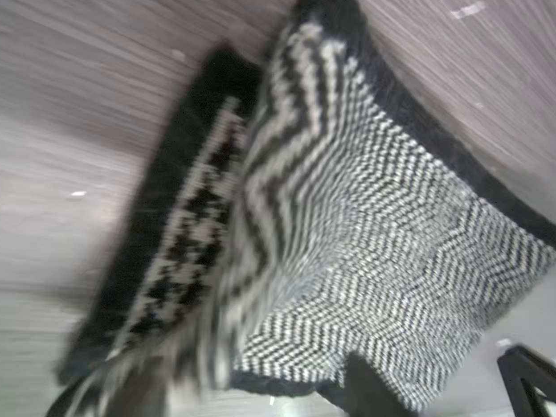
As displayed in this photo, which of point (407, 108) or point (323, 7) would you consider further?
point (407, 108)

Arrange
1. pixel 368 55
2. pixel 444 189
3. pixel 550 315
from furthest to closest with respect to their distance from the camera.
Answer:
pixel 550 315 > pixel 444 189 > pixel 368 55

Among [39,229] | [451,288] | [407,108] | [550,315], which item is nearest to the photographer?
[39,229]

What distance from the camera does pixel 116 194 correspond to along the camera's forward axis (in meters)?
0.133

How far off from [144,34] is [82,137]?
4.7 centimetres

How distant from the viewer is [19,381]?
155 millimetres

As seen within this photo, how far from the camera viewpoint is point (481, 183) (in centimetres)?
21.9

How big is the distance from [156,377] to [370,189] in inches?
5.54

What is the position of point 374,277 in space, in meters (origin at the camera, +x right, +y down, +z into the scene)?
(0.064, 0.044, 0.211)

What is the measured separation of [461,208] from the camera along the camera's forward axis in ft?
0.714

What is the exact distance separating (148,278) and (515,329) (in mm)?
497

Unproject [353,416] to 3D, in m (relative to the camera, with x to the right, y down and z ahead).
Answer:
(0.020, 0.054, 0.085)

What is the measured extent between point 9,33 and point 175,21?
58mm

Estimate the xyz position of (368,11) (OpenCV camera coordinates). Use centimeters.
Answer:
(4.2, -8.8, 14.7)

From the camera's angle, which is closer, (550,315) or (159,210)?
(159,210)

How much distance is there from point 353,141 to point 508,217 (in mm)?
159

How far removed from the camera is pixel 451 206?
213mm

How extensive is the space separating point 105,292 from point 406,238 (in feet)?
0.615

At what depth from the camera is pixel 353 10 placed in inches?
5.54

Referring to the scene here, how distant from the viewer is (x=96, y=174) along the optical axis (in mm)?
126

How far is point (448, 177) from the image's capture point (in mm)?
201

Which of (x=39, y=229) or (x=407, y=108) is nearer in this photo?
(x=39, y=229)

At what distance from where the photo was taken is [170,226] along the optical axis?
0.151 metres
